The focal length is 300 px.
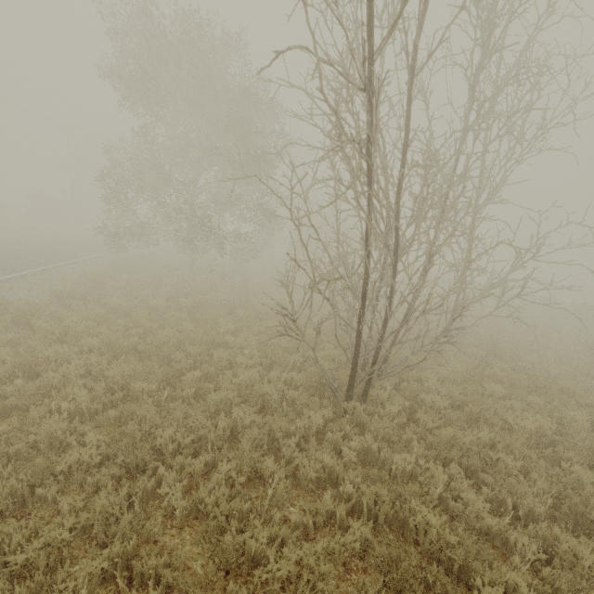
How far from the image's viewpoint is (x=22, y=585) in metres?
2.84

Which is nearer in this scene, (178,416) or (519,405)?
(178,416)

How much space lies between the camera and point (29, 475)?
387cm

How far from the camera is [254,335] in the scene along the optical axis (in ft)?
32.4

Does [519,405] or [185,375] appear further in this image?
[519,405]

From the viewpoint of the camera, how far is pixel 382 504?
4273mm

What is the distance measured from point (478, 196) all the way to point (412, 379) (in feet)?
24.6

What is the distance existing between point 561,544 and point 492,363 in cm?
734

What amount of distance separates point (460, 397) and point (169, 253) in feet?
73.0

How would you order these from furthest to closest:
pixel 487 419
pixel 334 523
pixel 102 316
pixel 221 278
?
pixel 221 278
pixel 102 316
pixel 487 419
pixel 334 523

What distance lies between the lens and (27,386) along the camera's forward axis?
5.36 m

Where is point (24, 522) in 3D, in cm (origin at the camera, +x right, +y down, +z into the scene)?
(-308, 254, 335)

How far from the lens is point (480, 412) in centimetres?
741

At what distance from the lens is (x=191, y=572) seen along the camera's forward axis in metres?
3.43

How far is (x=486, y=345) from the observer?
11727 millimetres

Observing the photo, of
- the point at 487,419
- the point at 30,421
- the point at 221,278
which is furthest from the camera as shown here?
the point at 221,278

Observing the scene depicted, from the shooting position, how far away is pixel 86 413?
17.4ft

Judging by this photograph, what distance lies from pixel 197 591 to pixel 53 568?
178 centimetres

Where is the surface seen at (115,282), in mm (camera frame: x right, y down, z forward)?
(-8338, -661, 13648)

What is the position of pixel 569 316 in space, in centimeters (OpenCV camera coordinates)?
(1946, 143, 2122)

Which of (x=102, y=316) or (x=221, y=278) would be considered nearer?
(x=102, y=316)

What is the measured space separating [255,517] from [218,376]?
393 cm

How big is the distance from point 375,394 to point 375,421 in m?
0.89
